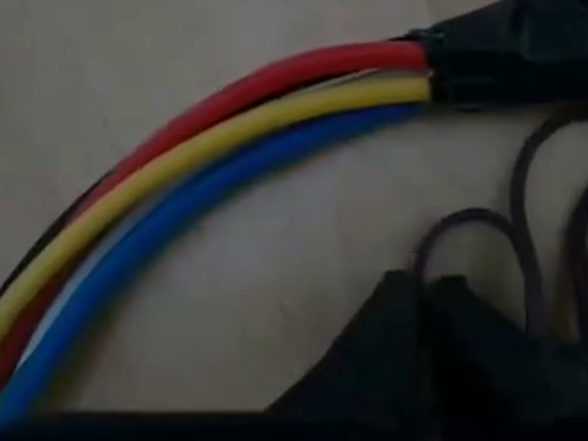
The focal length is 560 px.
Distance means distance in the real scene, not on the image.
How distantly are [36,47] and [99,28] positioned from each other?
0.01m

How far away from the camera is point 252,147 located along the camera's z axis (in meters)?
0.10

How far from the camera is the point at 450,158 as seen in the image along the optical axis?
0.10 m

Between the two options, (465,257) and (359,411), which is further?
(465,257)

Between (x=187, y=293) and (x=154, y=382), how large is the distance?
0.70 inches

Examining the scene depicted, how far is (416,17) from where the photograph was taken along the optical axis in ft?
0.31

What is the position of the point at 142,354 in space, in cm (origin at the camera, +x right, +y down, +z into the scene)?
(-2.7, 2.5, 10.7)

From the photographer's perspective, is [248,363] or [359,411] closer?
[359,411]

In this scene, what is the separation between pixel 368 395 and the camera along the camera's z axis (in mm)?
61

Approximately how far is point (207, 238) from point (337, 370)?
4.5 cm

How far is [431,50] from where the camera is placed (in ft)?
0.29

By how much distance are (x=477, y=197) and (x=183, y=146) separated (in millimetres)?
52

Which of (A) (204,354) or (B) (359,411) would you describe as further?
(A) (204,354)

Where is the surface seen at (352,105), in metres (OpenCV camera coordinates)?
(0.010, -0.020, 0.093)

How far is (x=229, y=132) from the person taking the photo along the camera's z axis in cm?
9.6

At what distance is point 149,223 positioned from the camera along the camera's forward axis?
0.333 feet

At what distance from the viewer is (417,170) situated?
9.6 centimetres
